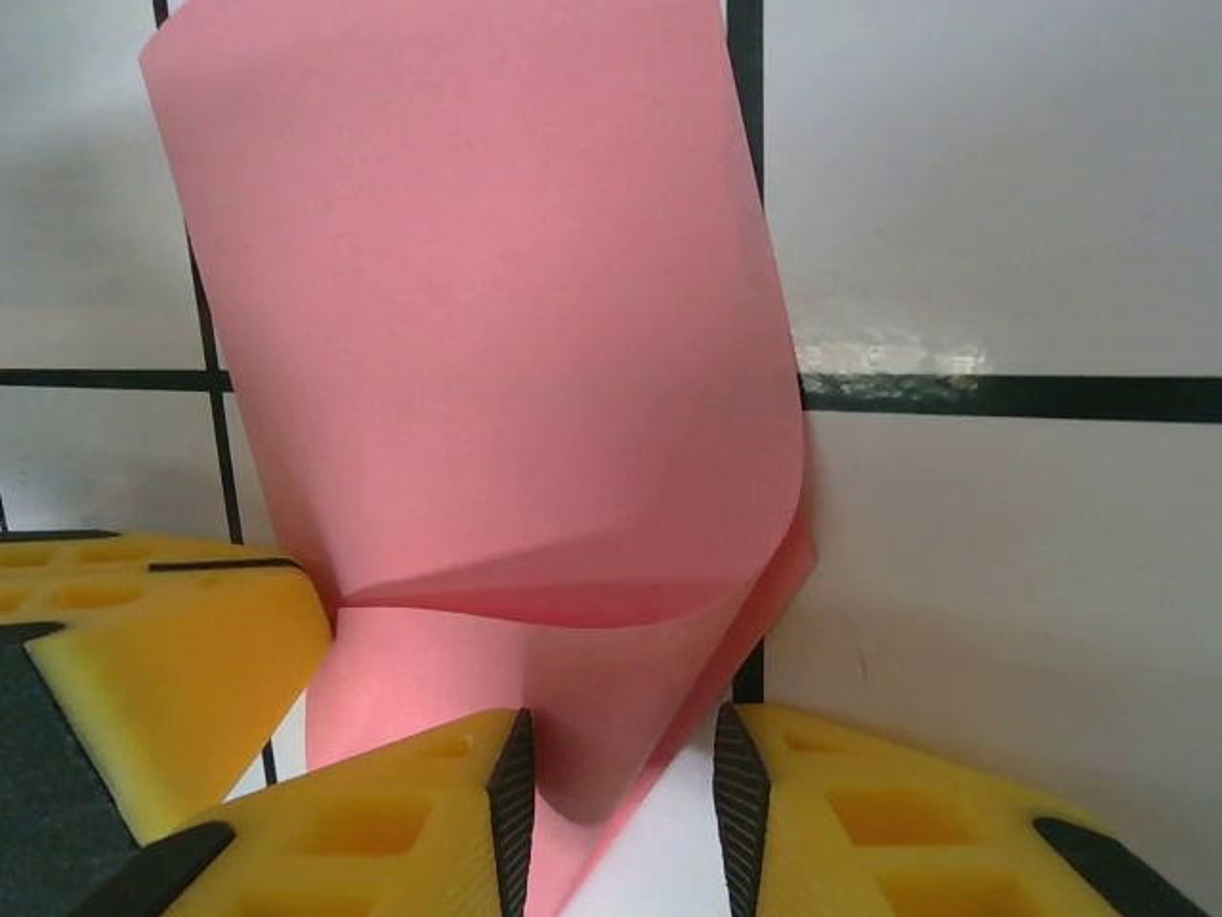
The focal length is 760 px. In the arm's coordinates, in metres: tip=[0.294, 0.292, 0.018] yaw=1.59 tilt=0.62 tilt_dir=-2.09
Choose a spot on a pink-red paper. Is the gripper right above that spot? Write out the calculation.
Pink-red paper: pixel (478, 228)
Spot straight below the gripper: (647, 726)
Offset right in the picture ≈ -0.024 m
Offset up in the picture ≈ 0.064 m
Picture right, in the arm's axes = (cos(yaw), sin(yaw)) = (cos(1.59), sin(1.59)) = (-0.019, 1.000)
Picture up, in the arm's axes = (-sin(yaw), cos(yaw)) = (-1.000, -0.019)
Move = offset right × picture right + offset up × picture up = -0.024 × (-0.019, 1.000) + 0.064 × (-1.000, -0.019) = (-0.064, -0.025) m
Goal = tip + move = (0.294, 0.292) + (-0.064, -0.025) = (0.230, 0.267) m
Distance to move = √((-0.064)² + (-0.025)²) = 0.069 m
Lined up (within 0.02 m)? 0.069 ≥ 0.02, so no
